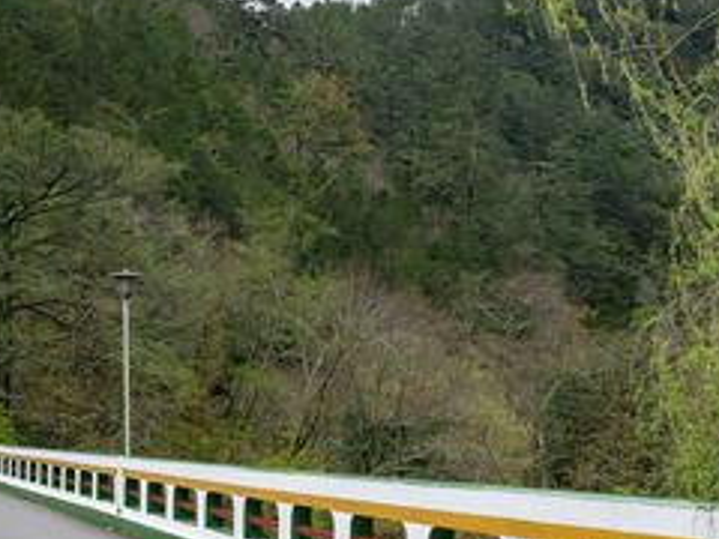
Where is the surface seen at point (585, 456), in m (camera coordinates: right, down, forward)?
(6.81, 5.72, 40.68)

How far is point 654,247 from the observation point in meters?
9.14

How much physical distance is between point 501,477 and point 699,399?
109 feet

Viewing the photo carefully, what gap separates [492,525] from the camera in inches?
327

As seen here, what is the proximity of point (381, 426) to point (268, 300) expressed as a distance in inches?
520

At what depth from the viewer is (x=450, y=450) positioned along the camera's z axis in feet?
142

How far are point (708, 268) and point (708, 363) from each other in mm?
790

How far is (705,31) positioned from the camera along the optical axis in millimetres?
6206

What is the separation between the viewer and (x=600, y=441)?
38273 mm

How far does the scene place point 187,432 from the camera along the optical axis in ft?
180

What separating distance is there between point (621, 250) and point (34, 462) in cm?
4700

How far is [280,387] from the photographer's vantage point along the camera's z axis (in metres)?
52.8

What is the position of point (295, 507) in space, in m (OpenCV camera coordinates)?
(-0.61, 2.24, 12.21)

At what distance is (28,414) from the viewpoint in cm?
5702

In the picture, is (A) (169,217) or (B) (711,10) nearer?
(B) (711,10)

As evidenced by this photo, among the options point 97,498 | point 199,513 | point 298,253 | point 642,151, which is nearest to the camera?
point 642,151

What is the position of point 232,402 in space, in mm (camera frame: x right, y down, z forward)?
(-5634, 5888, 57193)

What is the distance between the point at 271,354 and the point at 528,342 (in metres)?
12.0

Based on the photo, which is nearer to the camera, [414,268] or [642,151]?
[642,151]

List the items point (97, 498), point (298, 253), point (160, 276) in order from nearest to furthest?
point (97, 498), point (160, 276), point (298, 253)

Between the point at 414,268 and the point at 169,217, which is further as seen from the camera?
the point at 414,268

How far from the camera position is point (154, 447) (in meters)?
53.3

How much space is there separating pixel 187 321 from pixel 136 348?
4824 millimetres
